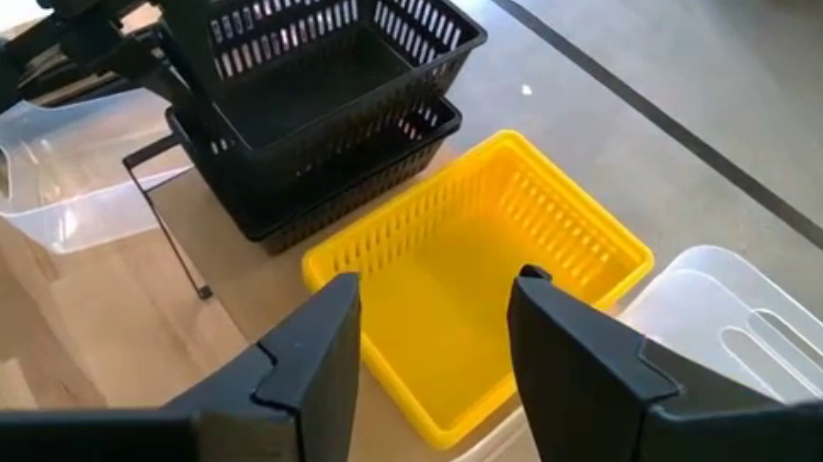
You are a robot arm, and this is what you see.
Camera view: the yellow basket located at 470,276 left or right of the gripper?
Right.

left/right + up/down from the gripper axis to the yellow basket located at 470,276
Right by 43 millimetres and down by 111 millimetres.

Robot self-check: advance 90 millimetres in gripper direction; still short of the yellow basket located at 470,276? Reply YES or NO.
YES.

